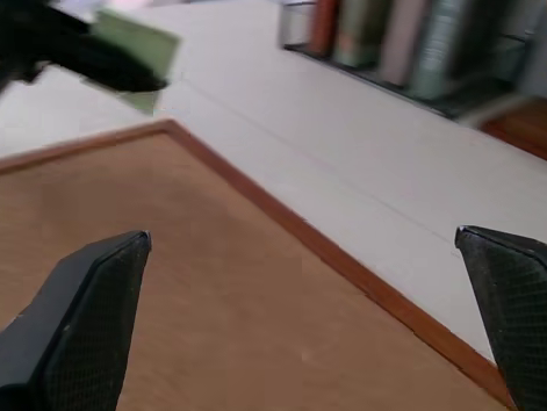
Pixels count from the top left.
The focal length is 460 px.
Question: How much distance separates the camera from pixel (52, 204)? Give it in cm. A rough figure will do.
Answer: 31 centimetres.

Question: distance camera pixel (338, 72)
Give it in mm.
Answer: I'd estimate 617 millimetres.

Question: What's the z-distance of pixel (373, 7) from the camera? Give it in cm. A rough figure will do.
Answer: Depth: 63 centimetres.

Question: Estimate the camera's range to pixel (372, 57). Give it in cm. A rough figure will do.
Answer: That's 67 centimetres.

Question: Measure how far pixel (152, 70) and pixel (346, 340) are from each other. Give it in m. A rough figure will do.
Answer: About 0.20 metres.

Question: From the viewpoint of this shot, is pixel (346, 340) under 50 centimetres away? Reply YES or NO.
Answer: YES

